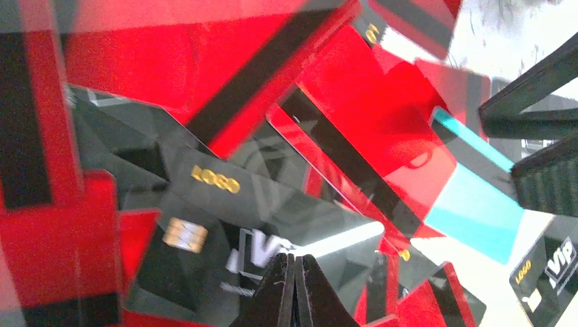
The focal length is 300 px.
Q1. Using depth, how far is the surface at (212, 164) from the surface at (83, 258)? Measure in inches. Just the number.
A1. 1.8

Q2. Using depth, how far is the surface at (64, 313) from the surface at (451, 287)? Measure in inches. Just the number.
A2. 6.3

Q3. Using depth, how far is the surface at (226, 46) from the surface at (214, 35)? Measure in inches. Just the number.
A3. 0.2

Q4. Taking 2 in as the threshold, is the surface at (252, 154) beyond it from the camera? Reply YES or NO.
A4. YES

Q5. What's the camera's distance to the surface at (451, 287)? Measure in inches. Just the number.
A5. 5.8

